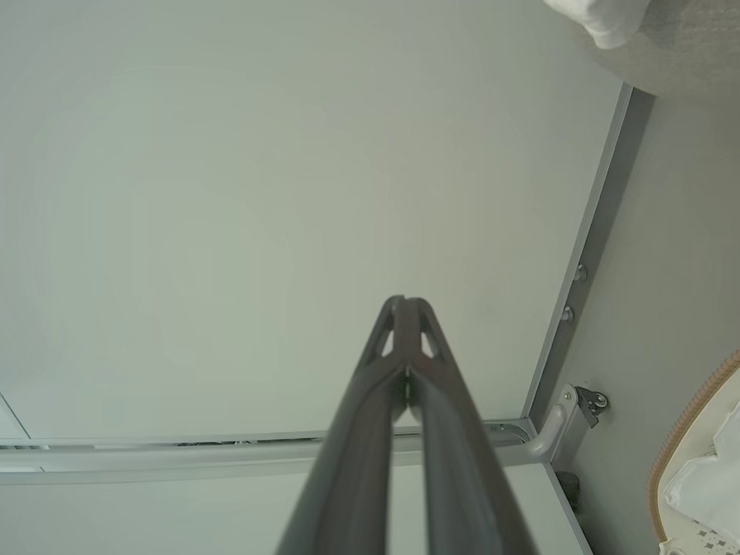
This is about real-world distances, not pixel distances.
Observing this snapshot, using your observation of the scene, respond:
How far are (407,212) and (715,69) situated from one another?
0.483 m

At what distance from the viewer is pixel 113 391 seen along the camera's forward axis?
78.8cm

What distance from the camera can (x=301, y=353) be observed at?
2.558 ft

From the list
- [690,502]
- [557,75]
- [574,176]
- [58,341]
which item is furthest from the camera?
[58,341]

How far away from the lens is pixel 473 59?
53.3 cm

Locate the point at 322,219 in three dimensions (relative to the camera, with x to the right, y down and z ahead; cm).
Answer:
(-8.0, -9.8, 65.0)

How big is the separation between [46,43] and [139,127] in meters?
0.146

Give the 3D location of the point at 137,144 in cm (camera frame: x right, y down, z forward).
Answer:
(-34.2, -19.6, 56.9)

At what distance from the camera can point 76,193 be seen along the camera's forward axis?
59.3 centimetres

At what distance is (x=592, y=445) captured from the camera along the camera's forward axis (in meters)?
0.744

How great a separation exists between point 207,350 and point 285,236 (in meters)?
0.289

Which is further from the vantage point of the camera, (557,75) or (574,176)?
(574,176)

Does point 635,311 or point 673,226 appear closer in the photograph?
point 673,226

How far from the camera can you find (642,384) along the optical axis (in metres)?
0.606

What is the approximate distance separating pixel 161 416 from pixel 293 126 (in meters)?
0.679

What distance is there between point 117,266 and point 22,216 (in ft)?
0.490

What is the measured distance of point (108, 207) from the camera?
607 millimetres

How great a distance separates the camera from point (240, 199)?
62.2 cm

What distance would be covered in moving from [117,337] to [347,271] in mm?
446

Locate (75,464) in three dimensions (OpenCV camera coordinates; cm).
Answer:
(-57.1, 36.4, 74.5)

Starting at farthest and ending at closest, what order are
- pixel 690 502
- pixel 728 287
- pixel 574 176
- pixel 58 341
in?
pixel 58 341
pixel 574 176
pixel 728 287
pixel 690 502

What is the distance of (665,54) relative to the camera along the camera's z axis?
20.5 cm
